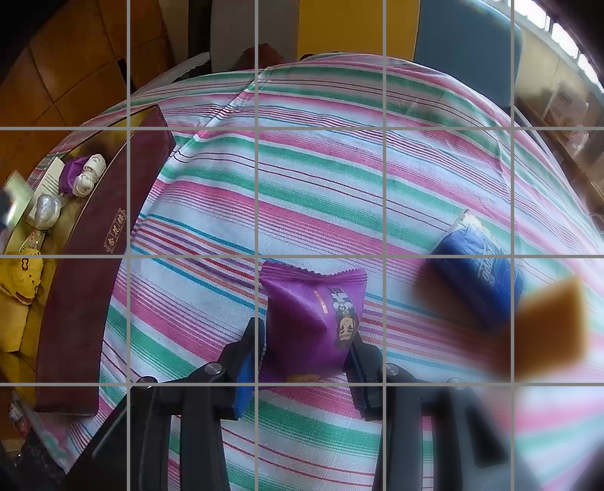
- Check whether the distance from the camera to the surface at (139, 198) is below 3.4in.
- nope
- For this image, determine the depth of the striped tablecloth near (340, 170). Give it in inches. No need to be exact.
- around 7in
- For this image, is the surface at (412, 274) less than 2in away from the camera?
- nope
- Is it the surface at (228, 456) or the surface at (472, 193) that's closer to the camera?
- the surface at (228, 456)
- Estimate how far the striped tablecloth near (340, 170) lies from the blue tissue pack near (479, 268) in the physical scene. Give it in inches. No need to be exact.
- around 5in
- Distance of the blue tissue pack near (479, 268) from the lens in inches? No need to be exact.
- around 4in
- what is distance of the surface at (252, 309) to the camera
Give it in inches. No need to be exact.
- around 5in
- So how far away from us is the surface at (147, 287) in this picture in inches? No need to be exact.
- around 5in
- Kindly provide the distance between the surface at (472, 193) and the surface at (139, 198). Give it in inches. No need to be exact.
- around 12in
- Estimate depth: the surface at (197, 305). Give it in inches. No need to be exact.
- around 5in
